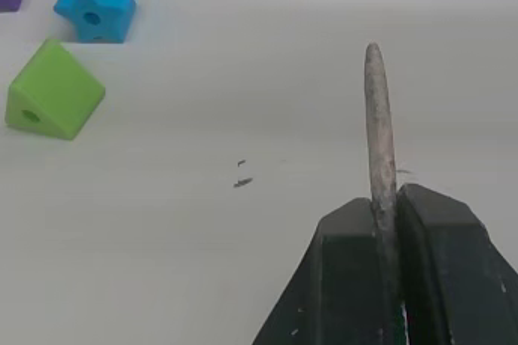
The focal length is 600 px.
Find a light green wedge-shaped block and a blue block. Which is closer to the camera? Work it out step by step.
Light green wedge-shaped block: at (54, 95), depth ≈ 24.2 cm
Blue block: at (98, 5), depth ≈ 26.7 cm
Comparison: 24.2 < 26.7
Answer: light green wedge-shaped block
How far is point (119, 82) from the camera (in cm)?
26.8
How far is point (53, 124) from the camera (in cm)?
24.2
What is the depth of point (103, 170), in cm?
23.8
